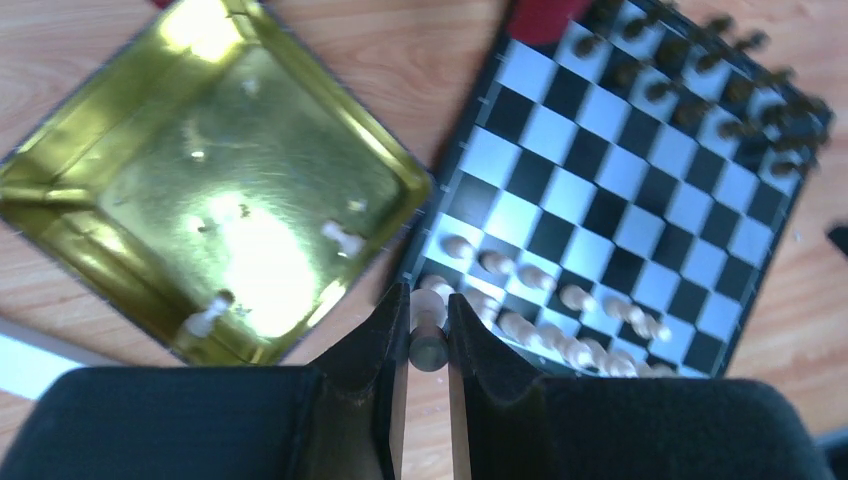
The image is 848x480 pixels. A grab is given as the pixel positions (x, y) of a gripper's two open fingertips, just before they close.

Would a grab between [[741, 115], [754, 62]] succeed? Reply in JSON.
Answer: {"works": true}

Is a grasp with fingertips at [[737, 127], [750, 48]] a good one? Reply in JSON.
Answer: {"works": true}

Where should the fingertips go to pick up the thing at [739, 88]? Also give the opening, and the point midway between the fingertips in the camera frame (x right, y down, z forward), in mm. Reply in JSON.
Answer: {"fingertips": [[739, 66], [748, 110]], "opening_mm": 33, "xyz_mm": [232, -116, 317]}

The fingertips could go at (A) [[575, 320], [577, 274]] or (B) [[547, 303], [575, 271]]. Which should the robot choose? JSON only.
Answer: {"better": "A", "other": "slips"}

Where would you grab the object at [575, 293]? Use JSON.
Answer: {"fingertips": [[562, 320], [593, 281]]}

